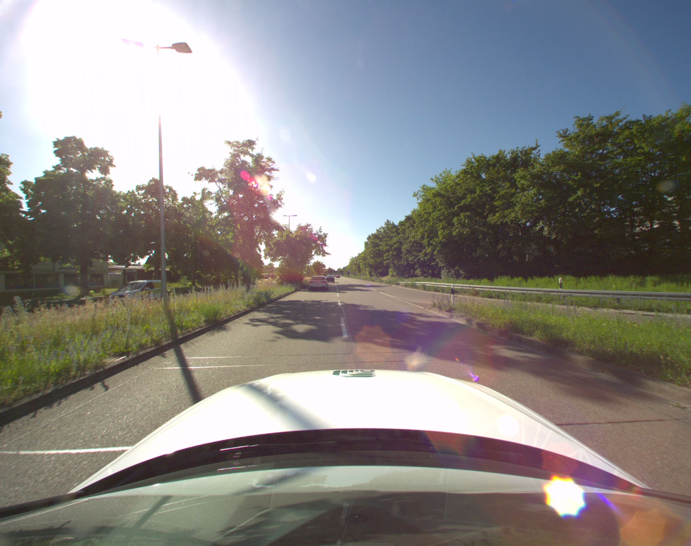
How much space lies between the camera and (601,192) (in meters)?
15.8

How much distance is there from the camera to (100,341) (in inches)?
172

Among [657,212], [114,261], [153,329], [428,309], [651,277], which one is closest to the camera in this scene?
[153,329]

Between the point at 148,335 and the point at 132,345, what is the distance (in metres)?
0.62

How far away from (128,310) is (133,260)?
36.6 m

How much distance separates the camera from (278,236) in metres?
31.8

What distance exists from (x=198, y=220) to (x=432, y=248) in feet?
135

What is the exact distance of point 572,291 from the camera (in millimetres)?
12707

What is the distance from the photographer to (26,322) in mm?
5550

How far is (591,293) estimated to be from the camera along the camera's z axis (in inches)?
473

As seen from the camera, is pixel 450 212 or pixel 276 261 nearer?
pixel 450 212

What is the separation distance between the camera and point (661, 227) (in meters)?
16.8

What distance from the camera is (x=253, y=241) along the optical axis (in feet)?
57.1

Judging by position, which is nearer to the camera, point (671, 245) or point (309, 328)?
point (309, 328)

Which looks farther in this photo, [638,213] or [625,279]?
[638,213]

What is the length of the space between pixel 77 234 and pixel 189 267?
20.8 m

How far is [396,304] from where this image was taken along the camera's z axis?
1281 cm

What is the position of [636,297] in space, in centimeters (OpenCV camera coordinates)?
(1183, 104, 1069)

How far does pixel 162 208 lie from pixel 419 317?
10315 millimetres

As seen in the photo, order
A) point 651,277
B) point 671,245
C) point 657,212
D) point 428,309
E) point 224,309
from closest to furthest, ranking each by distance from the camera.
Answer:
point 224,309
point 428,309
point 651,277
point 671,245
point 657,212

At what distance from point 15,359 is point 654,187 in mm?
27591

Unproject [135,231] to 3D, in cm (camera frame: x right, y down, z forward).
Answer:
(-2287, -419, 2748)

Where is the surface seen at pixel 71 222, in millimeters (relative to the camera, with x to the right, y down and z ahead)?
(-25367, -4396, 23510)
